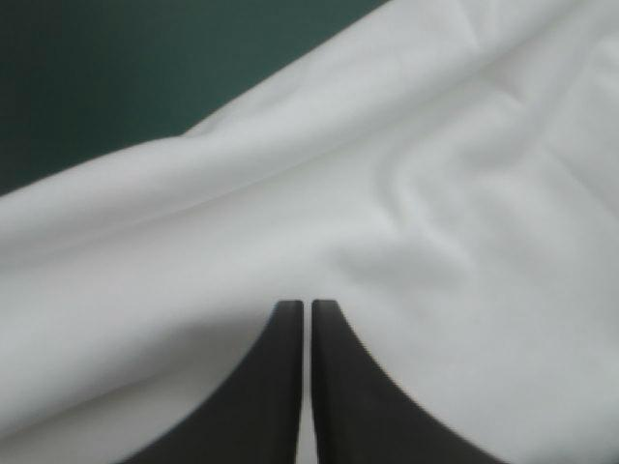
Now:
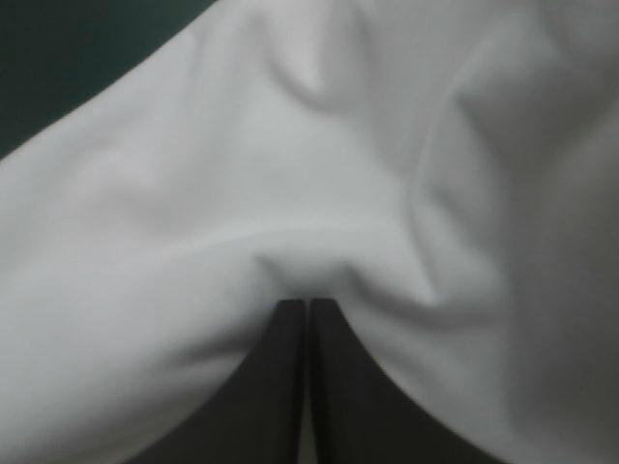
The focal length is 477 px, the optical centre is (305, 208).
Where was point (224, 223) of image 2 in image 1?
[234, 240]
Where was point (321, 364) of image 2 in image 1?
on the gripper
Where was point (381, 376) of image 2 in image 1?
on the gripper
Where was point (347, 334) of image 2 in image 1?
on the gripper
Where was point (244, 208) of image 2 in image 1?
[249, 229]
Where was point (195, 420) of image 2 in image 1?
on the gripper
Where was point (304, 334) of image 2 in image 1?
on the gripper
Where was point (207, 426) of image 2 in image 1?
on the gripper
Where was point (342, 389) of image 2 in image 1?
on the gripper
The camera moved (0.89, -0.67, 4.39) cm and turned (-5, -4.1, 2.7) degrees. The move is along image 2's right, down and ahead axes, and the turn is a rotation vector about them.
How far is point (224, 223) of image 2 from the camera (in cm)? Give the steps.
In image 1: (234, 240)
Lens distortion: small
With the camera's turn undone = (234, 240) rotated by (5, 4.1, -2.7) degrees = (269, 201)
Parallax in x = 269 - 224 = 45 px
Pixels from centre = 269 - 305 = -36 px
Depth = (focal length * move right - pixels from centre * move ahead) / parallax = (477 * 0.89 - (-36) * 4.39) / 45 = (424.53 - (-158.04)) / 45 = 582.57 / 45 = 12.9 cm
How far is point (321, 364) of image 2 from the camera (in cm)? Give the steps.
In image 1: it moves with the camera, so can't triangulate
Estimated depth: about 8.9 cm
